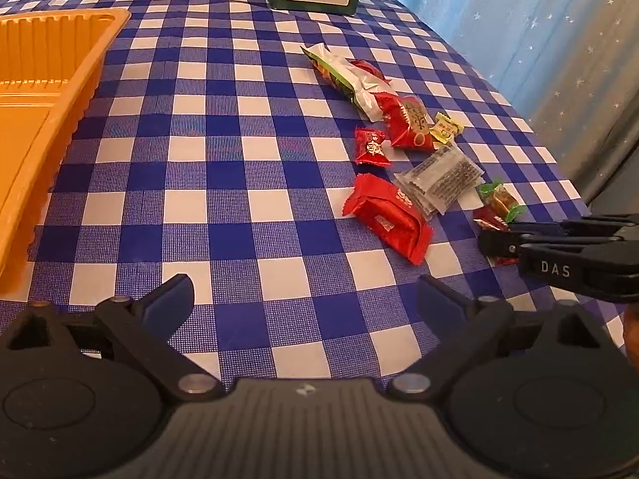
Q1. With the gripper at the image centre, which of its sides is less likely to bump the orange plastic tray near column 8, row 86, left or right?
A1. right

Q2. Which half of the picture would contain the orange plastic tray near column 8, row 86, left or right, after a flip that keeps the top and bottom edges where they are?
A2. right

